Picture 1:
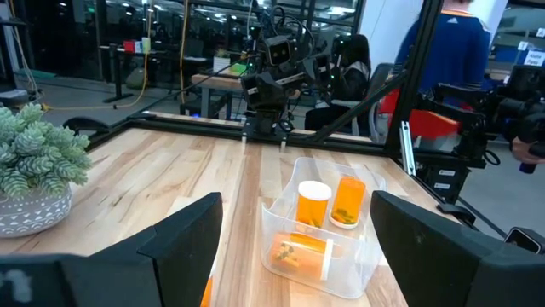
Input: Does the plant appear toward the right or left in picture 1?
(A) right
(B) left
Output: B
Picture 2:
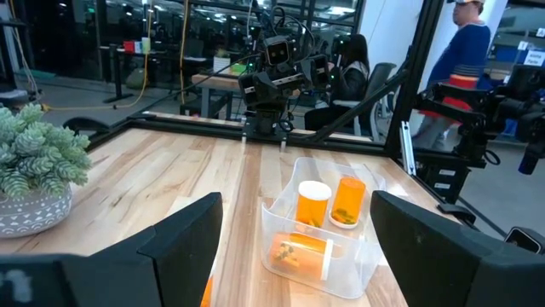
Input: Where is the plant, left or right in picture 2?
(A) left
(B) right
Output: A
